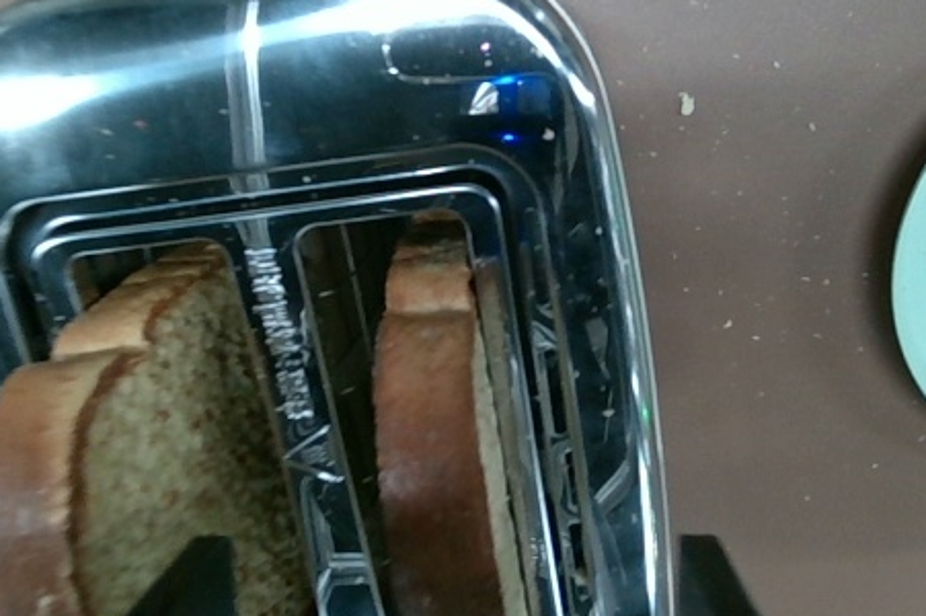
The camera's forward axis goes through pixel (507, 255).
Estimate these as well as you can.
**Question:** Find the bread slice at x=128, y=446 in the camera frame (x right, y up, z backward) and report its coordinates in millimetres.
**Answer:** -76, -38, -158

